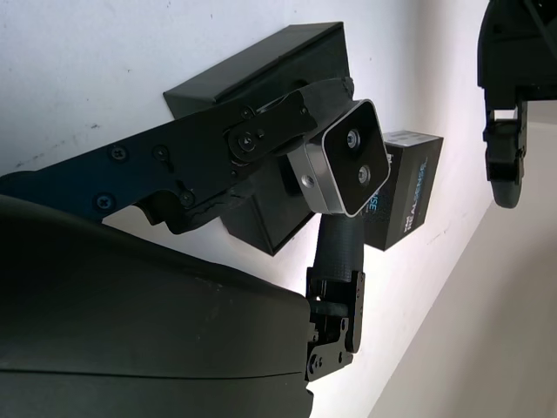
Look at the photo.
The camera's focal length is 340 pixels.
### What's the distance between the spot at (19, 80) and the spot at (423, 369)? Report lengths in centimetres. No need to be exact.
94 centimetres

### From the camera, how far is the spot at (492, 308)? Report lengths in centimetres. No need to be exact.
91 centimetres

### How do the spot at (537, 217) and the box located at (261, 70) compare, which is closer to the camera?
the box located at (261, 70)

